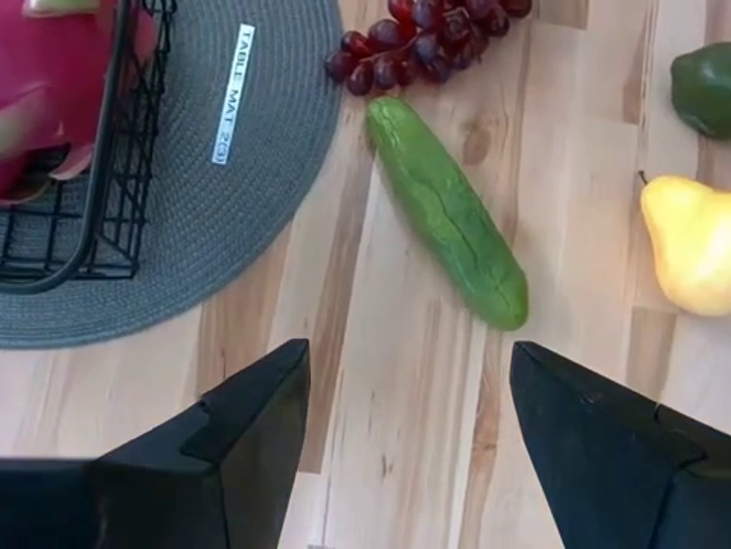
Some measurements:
(1) Under 0.22 metres from the camera, the green cucumber at (446, 211)? (yes/no)
Solution: No.
(2) What depth would a depth sensor at the camera report for the yellow pear at (721, 241)?
Solution: 0.259 metres.
(3) How much distance separates the camera from pixel (40, 231)?
Solution: 0.301 metres.
